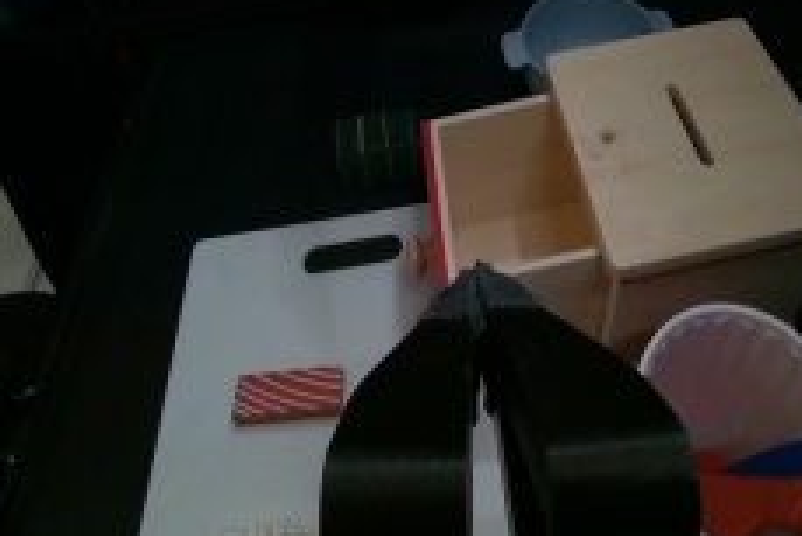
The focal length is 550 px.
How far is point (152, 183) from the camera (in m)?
0.516
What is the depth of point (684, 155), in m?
0.328
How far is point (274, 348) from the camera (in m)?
0.409
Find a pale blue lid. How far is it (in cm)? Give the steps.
Location: (579, 29)
Edges: (504, 62), (630, 0)
Span in pixels = √((630 − 504)² + (62 − 0)²) = 140 px
True span ≈ 13.3 cm
Depth = focal length × true span ÷ span in pixels = 550 × 13.3 ÷ 140 = 52.2 cm
